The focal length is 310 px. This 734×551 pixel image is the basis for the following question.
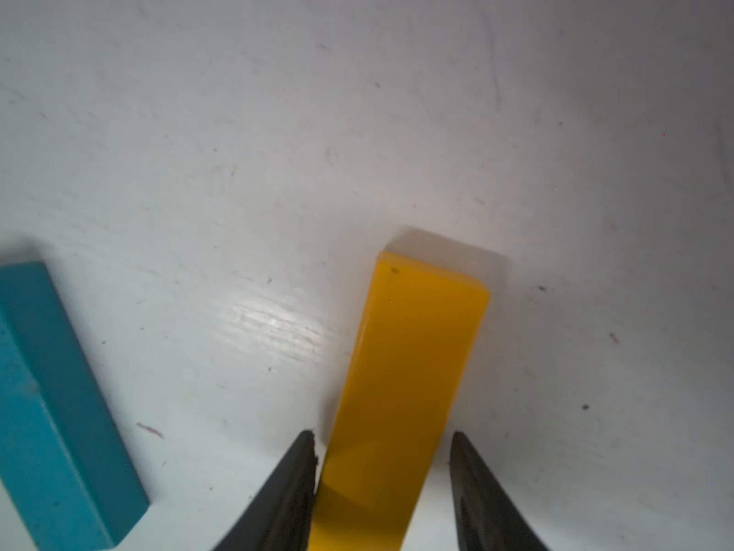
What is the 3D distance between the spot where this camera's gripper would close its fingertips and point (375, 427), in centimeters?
1.8

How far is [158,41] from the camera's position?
8.1cm

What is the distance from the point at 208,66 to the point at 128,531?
0.14m

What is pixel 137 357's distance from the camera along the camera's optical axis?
10.2cm

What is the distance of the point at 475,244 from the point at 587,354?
4.6cm

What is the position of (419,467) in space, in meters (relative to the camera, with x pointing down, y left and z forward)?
(0.048, -0.014, 0.083)

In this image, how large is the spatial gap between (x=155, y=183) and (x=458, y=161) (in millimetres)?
84

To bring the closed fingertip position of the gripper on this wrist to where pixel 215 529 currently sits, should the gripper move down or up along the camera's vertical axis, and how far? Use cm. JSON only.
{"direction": "down", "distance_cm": 3.6}

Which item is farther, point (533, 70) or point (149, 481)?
point (149, 481)

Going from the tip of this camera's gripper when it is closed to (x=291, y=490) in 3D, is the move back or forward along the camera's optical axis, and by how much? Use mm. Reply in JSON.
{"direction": "back", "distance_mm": 23}

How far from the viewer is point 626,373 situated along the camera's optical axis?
8.9 cm

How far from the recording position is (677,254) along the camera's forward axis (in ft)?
0.27

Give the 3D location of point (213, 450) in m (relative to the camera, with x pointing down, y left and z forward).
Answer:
(0.056, 0.052, 0.108)

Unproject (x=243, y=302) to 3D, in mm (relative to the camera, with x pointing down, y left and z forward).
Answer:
(8, 37, 95)

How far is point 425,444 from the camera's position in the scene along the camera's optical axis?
82mm

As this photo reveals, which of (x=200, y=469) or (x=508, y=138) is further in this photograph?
(x=200, y=469)

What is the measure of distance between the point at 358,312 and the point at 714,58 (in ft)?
0.35

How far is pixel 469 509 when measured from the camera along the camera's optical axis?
76 mm

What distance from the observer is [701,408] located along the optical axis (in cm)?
8.9

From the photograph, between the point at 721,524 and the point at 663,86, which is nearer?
the point at 663,86

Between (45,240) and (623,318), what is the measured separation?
0.559 feet

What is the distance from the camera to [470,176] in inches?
3.21

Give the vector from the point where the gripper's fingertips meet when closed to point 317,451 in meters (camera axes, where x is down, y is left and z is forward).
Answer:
(0.005, 0.020, 0.009)

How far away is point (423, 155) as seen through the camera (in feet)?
0.27

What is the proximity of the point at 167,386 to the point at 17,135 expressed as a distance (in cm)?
7.9
